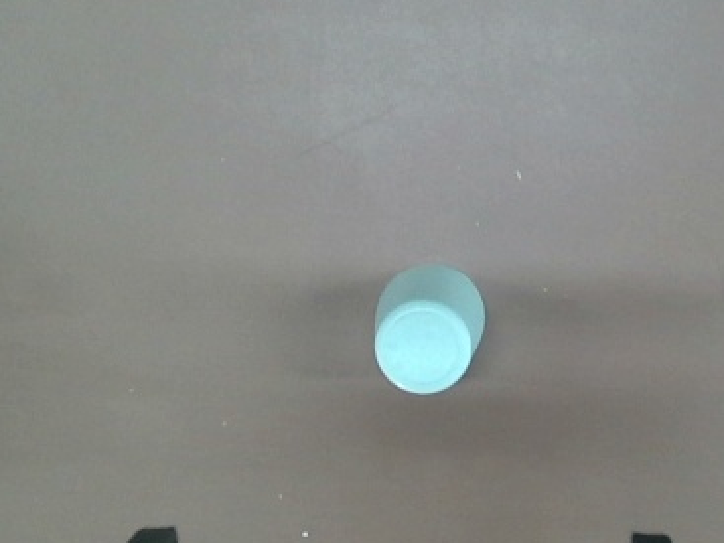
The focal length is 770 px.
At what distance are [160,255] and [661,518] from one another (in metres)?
0.399

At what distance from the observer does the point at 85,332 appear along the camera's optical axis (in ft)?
1.844

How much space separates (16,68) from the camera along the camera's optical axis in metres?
0.539

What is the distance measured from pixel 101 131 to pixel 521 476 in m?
0.374

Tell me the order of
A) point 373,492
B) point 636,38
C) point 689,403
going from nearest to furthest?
1. point 636,38
2. point 689,403
3. point 373,492

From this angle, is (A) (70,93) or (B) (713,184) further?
(A) (70,93)

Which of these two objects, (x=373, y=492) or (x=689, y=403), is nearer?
(x=689, y=403)

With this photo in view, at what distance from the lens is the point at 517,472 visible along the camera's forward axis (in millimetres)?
534

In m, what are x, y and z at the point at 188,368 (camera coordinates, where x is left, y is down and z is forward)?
(0.120, 0.068, 0.556)

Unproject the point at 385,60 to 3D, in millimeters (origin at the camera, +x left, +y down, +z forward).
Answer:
(-17, -138, 503)

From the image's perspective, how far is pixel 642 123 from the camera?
0.485 metres

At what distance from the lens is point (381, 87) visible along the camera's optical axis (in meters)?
0.507

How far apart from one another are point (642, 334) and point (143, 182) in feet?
1.168

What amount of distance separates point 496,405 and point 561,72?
0.759 feet

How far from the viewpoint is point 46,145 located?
54.5 cm

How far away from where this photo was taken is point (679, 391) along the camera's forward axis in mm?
509

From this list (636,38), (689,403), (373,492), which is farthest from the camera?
(373,492)

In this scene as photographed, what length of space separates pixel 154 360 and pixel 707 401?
389 mm

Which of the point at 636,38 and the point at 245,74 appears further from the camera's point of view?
the point at 245,74

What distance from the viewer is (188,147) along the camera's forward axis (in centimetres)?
53.1

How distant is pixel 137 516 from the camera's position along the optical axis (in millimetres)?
579

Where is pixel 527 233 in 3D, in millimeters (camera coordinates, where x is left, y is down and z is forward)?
(-113, -25, 507)

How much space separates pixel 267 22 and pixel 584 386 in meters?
0.325
